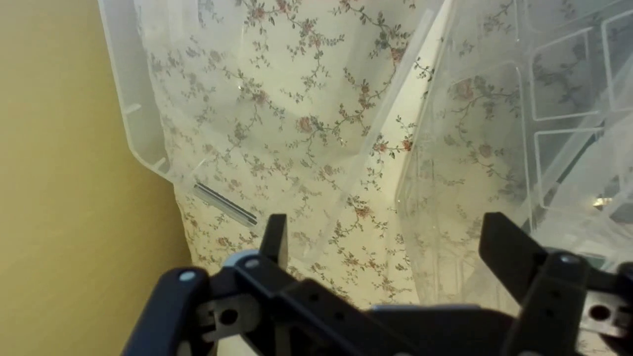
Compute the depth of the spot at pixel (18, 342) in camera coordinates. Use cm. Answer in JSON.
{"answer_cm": 108.6}
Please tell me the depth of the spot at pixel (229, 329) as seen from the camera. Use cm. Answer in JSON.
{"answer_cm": 11.5}
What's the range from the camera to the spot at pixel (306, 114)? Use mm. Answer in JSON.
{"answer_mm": 761}
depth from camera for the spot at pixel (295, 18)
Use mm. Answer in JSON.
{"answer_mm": 647}
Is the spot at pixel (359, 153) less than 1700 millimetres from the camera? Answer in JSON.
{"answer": true}
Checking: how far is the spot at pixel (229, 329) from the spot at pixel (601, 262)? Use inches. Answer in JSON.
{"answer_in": 13.3}
